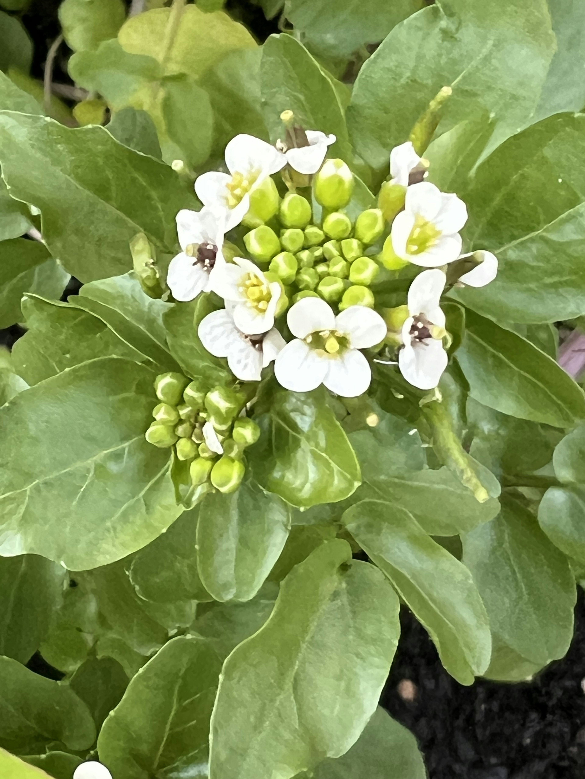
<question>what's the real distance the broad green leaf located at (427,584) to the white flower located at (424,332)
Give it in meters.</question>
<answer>approx 0.020 m</answer>
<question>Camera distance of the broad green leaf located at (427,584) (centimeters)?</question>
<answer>Its depth is about 8.0 cm.</answer>
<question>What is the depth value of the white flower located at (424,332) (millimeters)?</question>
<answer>It's 70 mm away.</answer>
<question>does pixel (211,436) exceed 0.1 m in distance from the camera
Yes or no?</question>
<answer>no</answer>
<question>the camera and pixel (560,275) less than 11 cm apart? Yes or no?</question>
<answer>yes</answer>
